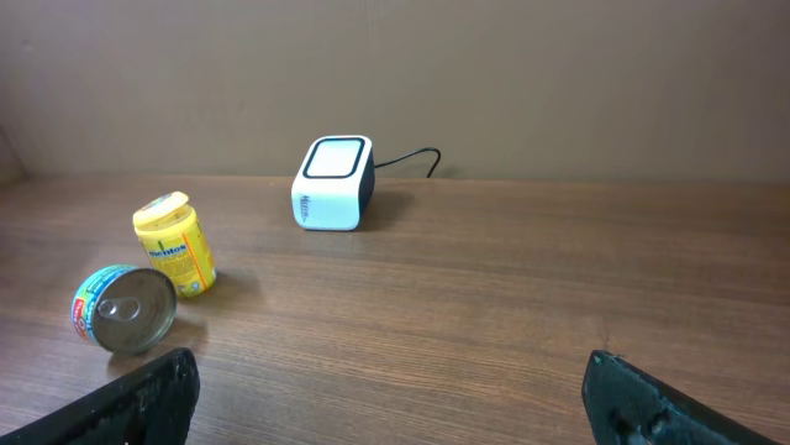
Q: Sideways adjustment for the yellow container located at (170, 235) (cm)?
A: Left by 21.5cm
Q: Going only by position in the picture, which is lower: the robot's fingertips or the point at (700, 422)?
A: The point at (700, 422)
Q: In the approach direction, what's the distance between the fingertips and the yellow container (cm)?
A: Approximately 27.1cm
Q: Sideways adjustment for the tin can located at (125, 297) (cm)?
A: Left by 22.5cm
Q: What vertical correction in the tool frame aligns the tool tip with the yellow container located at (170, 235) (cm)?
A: Down by 10.1cm
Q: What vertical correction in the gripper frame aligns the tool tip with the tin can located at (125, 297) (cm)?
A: Down by 12.6cm
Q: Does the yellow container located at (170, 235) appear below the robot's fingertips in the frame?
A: No
